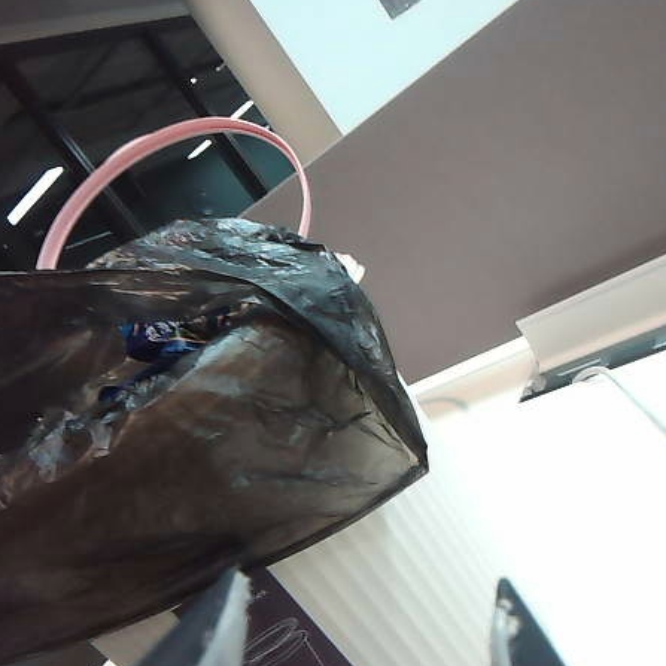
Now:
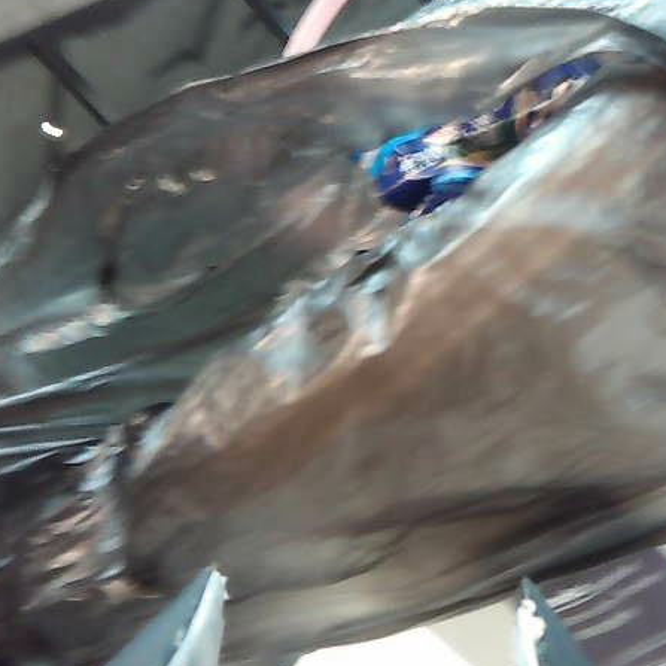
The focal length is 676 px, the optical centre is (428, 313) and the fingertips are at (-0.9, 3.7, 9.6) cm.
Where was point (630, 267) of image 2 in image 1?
[251, 412]
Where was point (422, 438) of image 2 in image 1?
[125, 502]
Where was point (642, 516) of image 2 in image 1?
[256, 550]
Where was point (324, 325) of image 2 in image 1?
[76, 440]
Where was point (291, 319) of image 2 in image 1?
[56, 436]
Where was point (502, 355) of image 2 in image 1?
[175, 457]
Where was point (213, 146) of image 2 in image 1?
[1, 310]
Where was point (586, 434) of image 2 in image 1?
[218, 499]
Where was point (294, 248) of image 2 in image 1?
[53, 377]
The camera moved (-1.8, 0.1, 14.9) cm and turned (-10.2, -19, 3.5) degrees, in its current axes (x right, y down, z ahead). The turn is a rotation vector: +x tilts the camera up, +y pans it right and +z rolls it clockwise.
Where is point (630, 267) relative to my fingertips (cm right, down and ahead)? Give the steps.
In image 1: (251, 412)
Lens distortion: small
With the camera's turn undone = (251, 412) rotated by (10.2, 19, -3.5) degrees = (483, 292)
Disparity in x = 483 - 630 = -147 px
Pixels from centre = 483 - 428 = 55 px
Depth = (focal length * move right - pixels from centre * move ahead) / disparity = (676 * (-1.8) - 55 * 14.9) / (-147) = (-1216.8 - 819.5) / (-147) = -2036.3 / (-147) = 13.9 cm
Right of the camera = (x - centre x) * depth / focal length = (630 - 428) * 13.9 / 676 = 4.2 cm
Down from the camera = (y - centre y) * depth / focal length = (267 - 313) * 13.9 / 676 = -0.9 cm
From the fingertips = (right, down, depth) - fingertips = (4.2, -0.9, 13.9) - (-0.9, 3.7, 9.6) = (5.1, -4.6, 4.3) cm
If I closed now, would that point be between the fingertips? no
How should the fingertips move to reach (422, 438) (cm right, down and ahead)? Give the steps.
In image 1: (125, 502)
Lens distortion: small
With the camera's turn undone = (125, 502) rotated by (10.2, 19, -3.5) degrees = (380, 376)
Disparity in y = 376 - 438 = -62 px
Pixels from centre = 376 - 313 = 63 px
Depth = (focal length * move down - pixels from centre * move ahead) / disparity = (676 * 0.1 - 63 * 14.9) / (-62) = (67.6 - 938.7) / (-62) = -871.1 / (-62) = 14.1 cm
Right of the camera = (x - centre x) * depth / focal length = (422 - 428) * 14.1 / 676 = -0.1 cm
Down from the camera = (y - centre y) * depth / focal length = (438 - 313) * 14.1 / 676 = 2.6 cm
From the fingertips = (right, down, depth) - fingertips = (-0.1, 2.6, 14.1) - (-0.9, 3.7, 9.6) = (0.8, -1.1, 4.5) cm
If I closed now, would that point be between the fingertips? no
